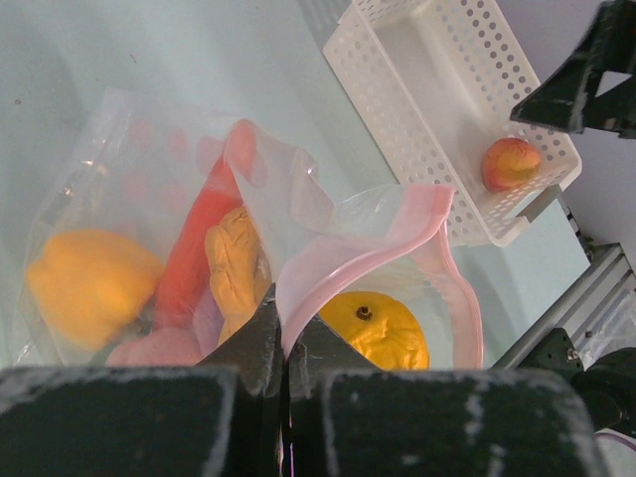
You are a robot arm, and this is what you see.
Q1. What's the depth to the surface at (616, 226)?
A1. About 0.687 meters.

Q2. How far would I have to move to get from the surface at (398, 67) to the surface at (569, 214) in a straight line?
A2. About 0.378 meters.

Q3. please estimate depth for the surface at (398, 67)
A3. About 0.541 meters.

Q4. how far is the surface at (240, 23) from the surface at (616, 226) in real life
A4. About 0.631 meters.

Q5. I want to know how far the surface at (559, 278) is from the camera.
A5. About 0.611 meters.

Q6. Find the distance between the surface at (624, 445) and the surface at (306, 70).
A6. About 0.655 meters.

